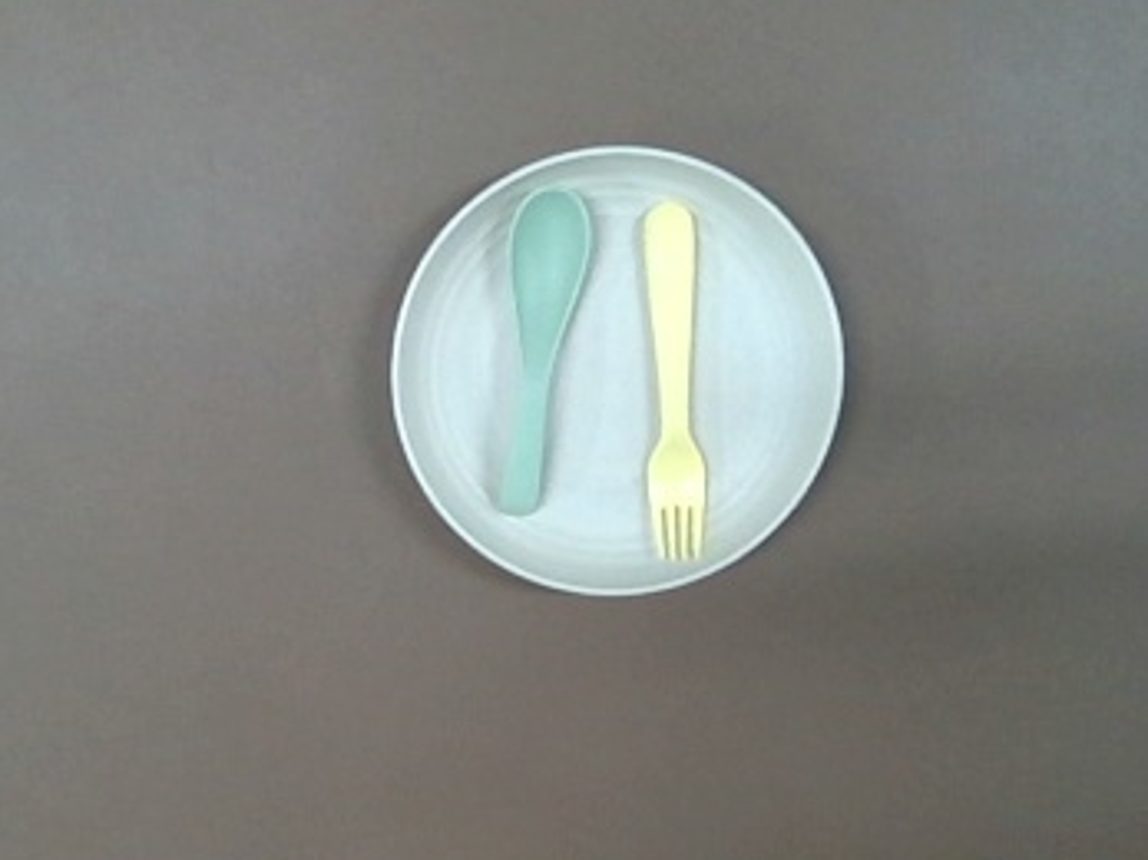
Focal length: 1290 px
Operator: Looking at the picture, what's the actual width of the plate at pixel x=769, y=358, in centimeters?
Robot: 20.1 centimeters
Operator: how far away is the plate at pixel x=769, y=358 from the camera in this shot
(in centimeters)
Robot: 58.2 centimeters
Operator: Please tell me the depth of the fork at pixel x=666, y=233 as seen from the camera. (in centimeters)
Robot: 57.0 centimeters
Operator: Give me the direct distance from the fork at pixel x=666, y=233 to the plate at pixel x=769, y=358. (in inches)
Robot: 2.9 inches
